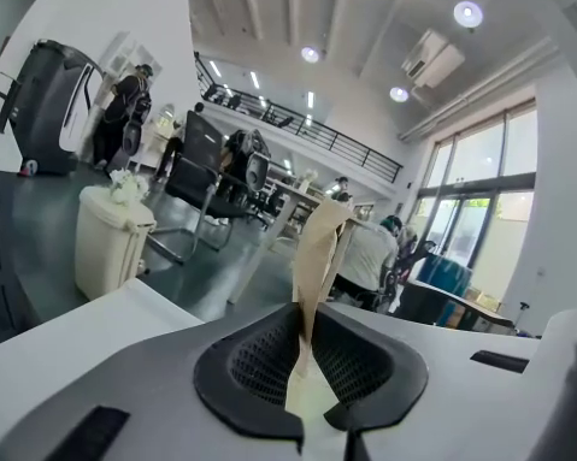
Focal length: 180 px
Q: distance between pixel (322, 147) and pixel (388, 131), in meters? A rough figure will do. Format: JSON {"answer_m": 2.3}
How far into the scene is pixel (215, 76), counting from the camera, in meters? A rough figure will do. Format: JSON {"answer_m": 5.0}
Between pixel (439, 146) and pixel (383, 167), what's the distance, in meters? A rough figure will do. Format: JSON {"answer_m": 1.9}
Distance of pixel (383, 167) from the lens, in meters? A rough figure will do. Format: JSON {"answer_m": 5.3}
is pixel (146, 139) nearer to camera compared to pixel (302, 134)
Format: JSON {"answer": true}
Where along the depth axis is pixel (388, 131), counting from the camera, in meters? A rough figure will do. Format: JSON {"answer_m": 4.9}
What depth does the camera see pixel (439, 146) at, in meters? A rough figure will do. Format: JSON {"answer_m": 4.1}
does the camera sit more than 2 m from pixel (322, 147)
Format: JSON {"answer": true}
